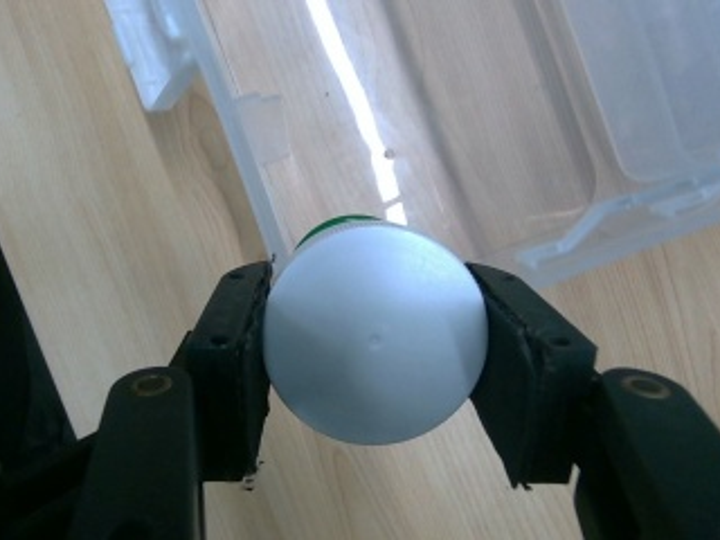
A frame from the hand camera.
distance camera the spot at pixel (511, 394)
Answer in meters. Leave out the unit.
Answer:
0.080
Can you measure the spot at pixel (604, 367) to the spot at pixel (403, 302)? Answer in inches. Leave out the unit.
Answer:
9.7
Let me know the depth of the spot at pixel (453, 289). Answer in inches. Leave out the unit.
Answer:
3.4
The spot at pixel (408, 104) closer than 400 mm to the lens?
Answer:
yes
